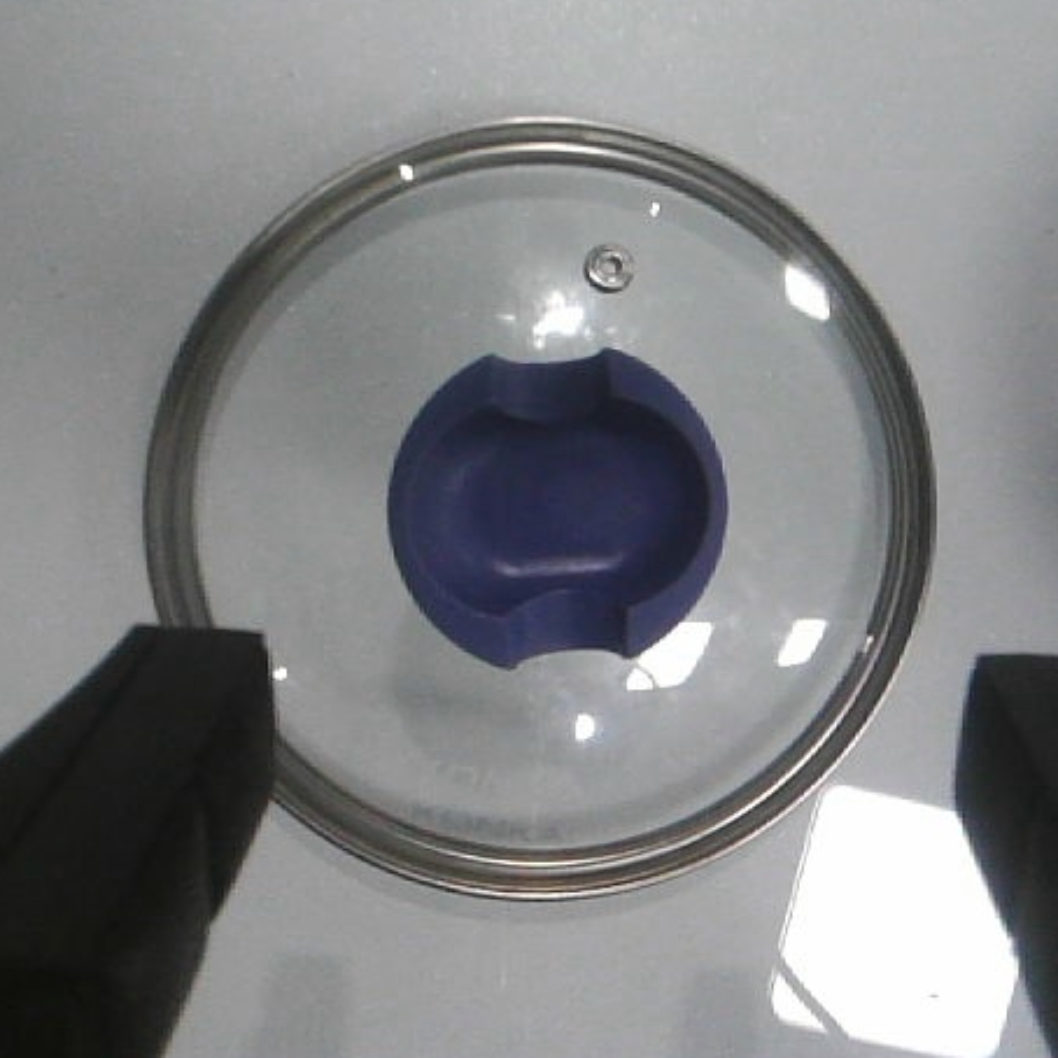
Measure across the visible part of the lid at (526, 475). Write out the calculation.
Actual size ≈ 17.7 cm
Endpoints: (333, 177), (757, 830)
Size in pixels = √((757 − 333)² + (830 − 177)²) = 779 px
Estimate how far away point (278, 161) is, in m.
0.263
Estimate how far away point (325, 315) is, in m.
0.262
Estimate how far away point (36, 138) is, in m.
0.259
